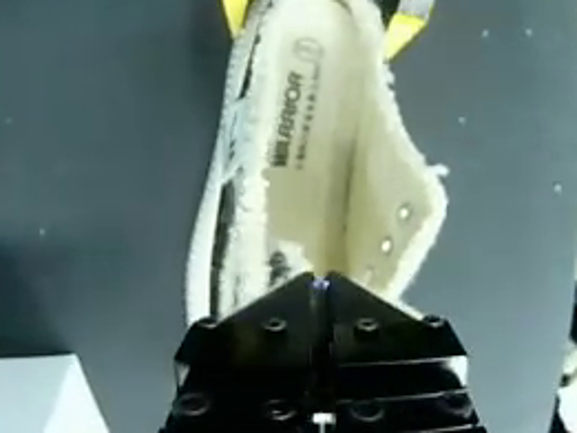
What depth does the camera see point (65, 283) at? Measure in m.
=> 0.261m
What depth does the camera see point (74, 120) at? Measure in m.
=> 0.242m
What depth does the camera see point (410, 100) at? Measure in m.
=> 0.287m
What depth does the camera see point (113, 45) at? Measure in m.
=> 0.237m
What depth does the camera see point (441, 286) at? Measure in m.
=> 0.325m
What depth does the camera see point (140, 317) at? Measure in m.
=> 0.276m
